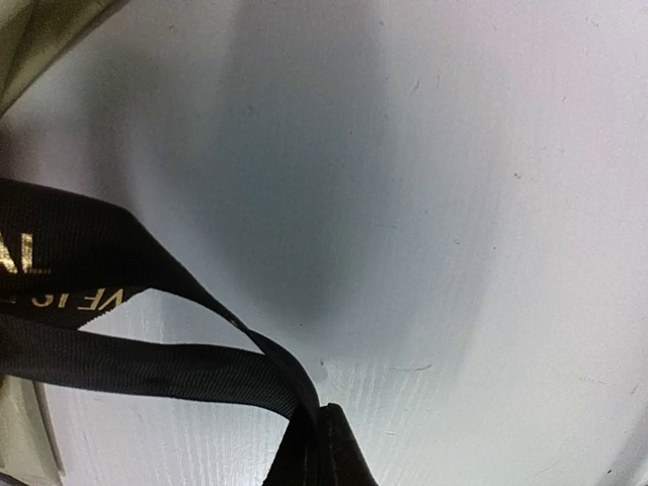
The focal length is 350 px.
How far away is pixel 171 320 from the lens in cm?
10.8

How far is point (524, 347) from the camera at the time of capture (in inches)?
4.63

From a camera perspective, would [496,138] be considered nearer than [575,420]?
Yes

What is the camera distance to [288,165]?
99mm

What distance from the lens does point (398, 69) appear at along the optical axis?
0.306ft

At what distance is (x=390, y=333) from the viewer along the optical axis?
4.44 inches

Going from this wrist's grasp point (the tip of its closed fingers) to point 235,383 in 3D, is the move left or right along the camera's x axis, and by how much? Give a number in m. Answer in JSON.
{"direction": "left", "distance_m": 0.029}

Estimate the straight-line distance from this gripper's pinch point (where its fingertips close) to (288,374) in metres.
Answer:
0.023

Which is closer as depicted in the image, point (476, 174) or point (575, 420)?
point (476, 174)

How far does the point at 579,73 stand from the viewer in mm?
94

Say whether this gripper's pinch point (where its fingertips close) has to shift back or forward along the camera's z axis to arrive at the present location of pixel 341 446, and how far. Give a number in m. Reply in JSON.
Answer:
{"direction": "back", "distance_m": 0.028}

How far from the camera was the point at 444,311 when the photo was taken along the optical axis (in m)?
0.112

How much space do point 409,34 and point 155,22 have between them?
0.260 feet

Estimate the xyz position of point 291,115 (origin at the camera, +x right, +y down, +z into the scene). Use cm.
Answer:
(-0.7, -3.7, 9.6)

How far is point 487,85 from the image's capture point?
0.311 feet

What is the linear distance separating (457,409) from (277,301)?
8.6 cm

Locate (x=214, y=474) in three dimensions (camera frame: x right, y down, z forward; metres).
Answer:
(-0.045, 0.102, 0.127)

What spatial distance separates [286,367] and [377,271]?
0.044 meters

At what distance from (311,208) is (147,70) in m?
0.068

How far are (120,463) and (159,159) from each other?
141 mm

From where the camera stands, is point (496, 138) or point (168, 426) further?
point (168, 426)

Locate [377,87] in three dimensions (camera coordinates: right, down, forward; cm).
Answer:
(1.8, -4.6, 9.5)

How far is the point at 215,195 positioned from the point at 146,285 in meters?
0.037

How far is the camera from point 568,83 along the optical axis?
94 millimetres

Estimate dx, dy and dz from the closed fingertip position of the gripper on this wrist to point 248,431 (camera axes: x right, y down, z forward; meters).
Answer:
(-0.029, 0.022, 0.027)
